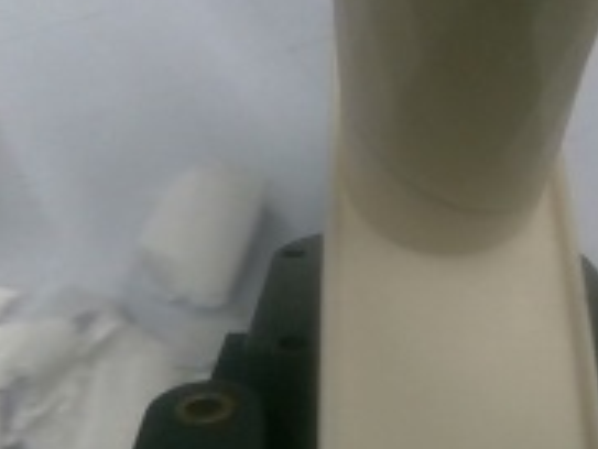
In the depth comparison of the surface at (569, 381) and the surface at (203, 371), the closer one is the surface at (569, 381).
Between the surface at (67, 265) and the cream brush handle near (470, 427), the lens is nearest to the cream brush handle near (470, 427).
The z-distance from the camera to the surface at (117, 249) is 158 millimetres.
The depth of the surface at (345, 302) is 83 millimetres.
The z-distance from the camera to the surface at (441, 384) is 76 millimetres.
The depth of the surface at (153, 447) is 67 millimetres.
